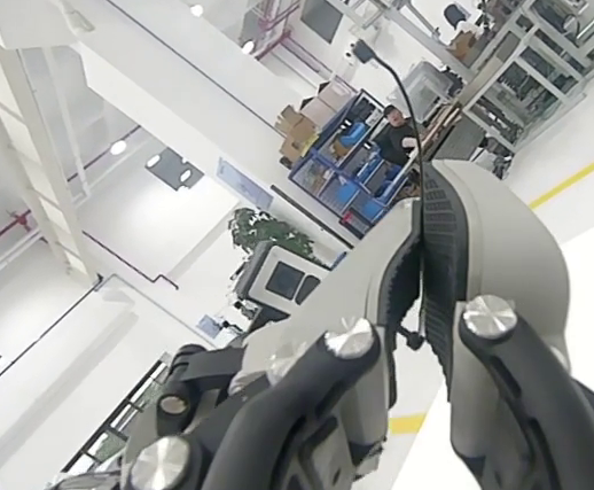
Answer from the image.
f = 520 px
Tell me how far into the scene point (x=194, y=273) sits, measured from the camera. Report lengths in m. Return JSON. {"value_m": 7.34}
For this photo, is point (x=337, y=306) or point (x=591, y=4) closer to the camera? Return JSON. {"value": "point (x=337, y=306)"}
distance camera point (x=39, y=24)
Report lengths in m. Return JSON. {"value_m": 4.15}
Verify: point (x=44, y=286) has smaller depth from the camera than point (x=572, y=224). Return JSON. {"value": false}
